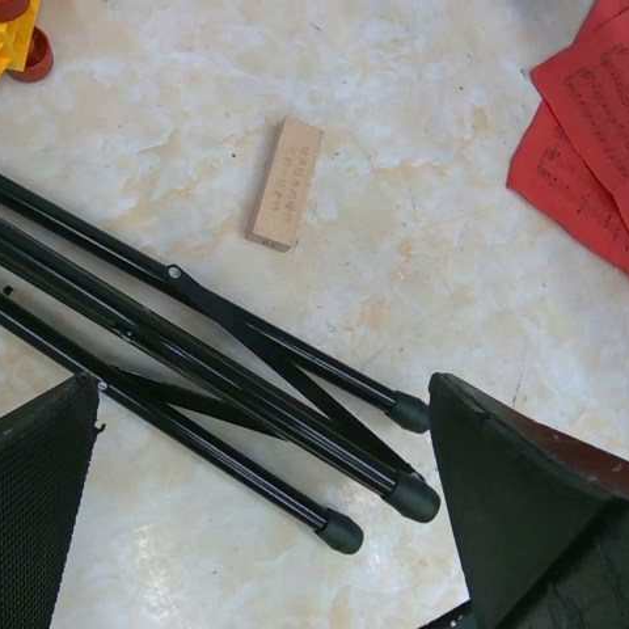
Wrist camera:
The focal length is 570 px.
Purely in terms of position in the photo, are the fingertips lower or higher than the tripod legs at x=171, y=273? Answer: lower
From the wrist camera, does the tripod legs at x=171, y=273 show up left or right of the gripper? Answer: left
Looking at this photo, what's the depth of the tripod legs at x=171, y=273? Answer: 283 millimetres
